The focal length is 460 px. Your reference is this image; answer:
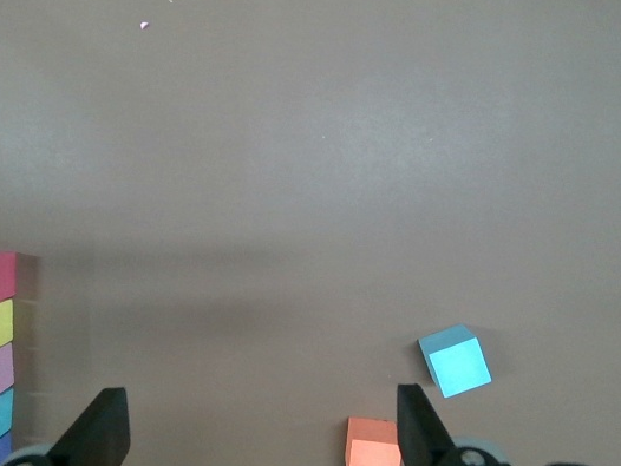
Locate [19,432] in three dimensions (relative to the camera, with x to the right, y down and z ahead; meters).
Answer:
(-0.407, 0.279, 0.624)

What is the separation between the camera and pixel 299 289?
0.60 meters

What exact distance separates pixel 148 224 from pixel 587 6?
0.62 metres

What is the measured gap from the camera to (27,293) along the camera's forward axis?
1.979 feet

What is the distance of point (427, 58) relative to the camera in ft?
1.89

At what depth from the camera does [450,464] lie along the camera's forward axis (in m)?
0.11

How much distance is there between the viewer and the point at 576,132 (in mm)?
584

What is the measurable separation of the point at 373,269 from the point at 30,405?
0.51 m

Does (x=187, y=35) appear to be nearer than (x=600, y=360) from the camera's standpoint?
Yes

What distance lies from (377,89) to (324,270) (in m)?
0.24

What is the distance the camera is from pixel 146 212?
1.946 ft

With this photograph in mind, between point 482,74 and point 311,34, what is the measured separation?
0.22 m

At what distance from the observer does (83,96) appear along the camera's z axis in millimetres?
577

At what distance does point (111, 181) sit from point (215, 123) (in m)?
0.16

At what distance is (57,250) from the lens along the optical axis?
0.60 meters

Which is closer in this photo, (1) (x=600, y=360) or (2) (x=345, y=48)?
(2) (x=345, y=48)

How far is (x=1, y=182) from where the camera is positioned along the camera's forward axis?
23.15 inches

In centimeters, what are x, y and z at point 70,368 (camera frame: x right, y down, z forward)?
(-32.9, 18.6, 61.4)

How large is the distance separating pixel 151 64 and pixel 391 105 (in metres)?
0.31

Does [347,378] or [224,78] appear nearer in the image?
[224,78]

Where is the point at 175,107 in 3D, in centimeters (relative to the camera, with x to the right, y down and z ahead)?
(-17.4, -16.2, 58.0)
